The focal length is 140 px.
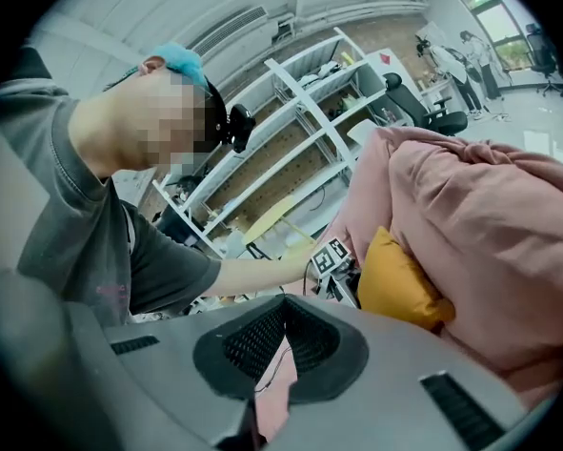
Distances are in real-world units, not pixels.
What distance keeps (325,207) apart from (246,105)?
5.448ft

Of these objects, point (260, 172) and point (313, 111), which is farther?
point (260, 172)

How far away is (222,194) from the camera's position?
217.8 cm

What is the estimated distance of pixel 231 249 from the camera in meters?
1.66

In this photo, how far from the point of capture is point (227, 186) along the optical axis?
213.7 centimetres

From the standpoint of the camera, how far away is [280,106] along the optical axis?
5.632 feet

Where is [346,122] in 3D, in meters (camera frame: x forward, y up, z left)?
(1.724, 1.502, -0.927)

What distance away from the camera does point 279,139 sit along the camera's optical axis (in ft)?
6.23

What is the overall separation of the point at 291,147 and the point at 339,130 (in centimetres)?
74.6

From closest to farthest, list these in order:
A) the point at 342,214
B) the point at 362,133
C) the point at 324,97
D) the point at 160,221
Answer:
1. the point at 342,214
2. the point at 362,133
3. the point at 324,97
4. the point at 160,221

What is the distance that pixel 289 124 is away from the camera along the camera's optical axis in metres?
1.82

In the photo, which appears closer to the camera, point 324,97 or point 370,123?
point 370,123

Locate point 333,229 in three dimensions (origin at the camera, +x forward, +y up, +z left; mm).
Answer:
(478, -13, -180)

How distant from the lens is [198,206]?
220.5 centimetres

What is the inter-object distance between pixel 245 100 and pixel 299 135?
0.89m

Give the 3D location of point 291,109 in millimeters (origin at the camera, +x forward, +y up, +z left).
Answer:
(1319, 1264, -102)

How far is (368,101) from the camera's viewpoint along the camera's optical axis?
3.756 ft

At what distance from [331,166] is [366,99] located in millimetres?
899

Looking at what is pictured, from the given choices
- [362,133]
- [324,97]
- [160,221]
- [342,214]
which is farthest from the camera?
[160,221]

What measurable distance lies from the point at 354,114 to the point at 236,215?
7.842 ft

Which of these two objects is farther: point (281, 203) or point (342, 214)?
point (281, 203)

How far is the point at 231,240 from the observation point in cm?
165.8

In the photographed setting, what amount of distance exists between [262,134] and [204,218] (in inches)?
63.65
